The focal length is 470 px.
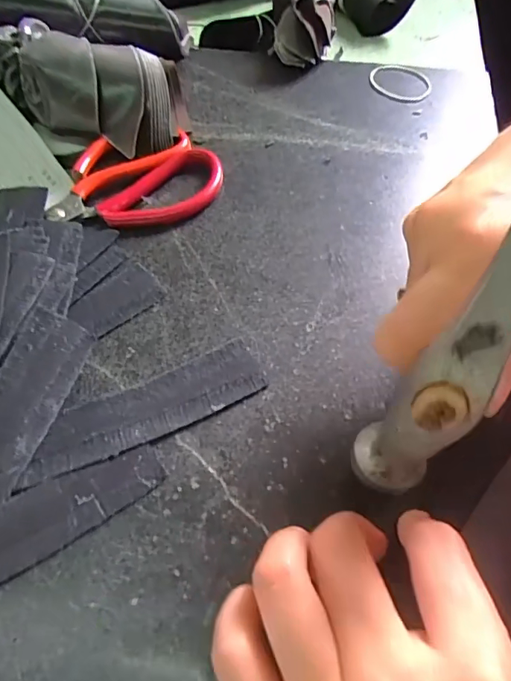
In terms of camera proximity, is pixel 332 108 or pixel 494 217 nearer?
pixel 494 217

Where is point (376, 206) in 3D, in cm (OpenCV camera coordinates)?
(8.2, -9.1, 32.1)

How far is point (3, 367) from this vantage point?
228mm

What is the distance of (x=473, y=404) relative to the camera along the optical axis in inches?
5.47

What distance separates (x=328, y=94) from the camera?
1.287 feet

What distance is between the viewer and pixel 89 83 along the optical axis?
0.351m

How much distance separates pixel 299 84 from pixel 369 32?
0.172 meters

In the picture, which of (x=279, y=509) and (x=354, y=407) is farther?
(x=354, y=407)

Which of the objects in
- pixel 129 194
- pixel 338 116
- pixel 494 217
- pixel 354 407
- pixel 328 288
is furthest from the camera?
pixel 338 116

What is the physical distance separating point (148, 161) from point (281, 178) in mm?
94

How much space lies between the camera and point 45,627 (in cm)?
18.8

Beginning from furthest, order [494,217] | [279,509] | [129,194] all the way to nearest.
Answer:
[129,194], [279,509], [494,217]

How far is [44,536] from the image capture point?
0.205m

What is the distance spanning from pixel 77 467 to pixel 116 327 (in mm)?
81

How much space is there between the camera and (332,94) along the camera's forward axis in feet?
1.287

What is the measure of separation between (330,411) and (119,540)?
0.375 feet

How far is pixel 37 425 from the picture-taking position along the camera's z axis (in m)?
0.227

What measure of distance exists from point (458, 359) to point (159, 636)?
0.509ft

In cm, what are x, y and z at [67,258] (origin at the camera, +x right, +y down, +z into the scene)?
(-11.4, -5.0, 28.5)

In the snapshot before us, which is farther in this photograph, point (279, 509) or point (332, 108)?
point (332, 108)

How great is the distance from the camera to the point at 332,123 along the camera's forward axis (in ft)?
1.223

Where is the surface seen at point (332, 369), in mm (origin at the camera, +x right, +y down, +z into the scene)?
(41, 15, 253)

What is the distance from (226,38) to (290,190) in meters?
0.208
